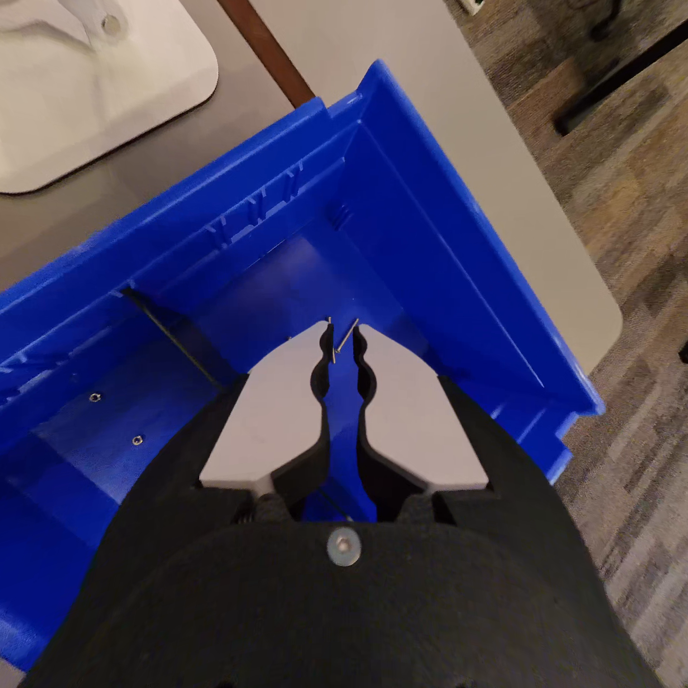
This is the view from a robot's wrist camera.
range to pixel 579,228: 124.3 centimetres
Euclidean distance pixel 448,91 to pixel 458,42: 4.6 centimetres
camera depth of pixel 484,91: 26.4 centimetres
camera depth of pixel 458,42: 25.5 centimetres
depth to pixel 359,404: 22.9 centimetres
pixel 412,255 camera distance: 18.8 centimetres
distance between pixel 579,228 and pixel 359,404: 152.7 centimetres
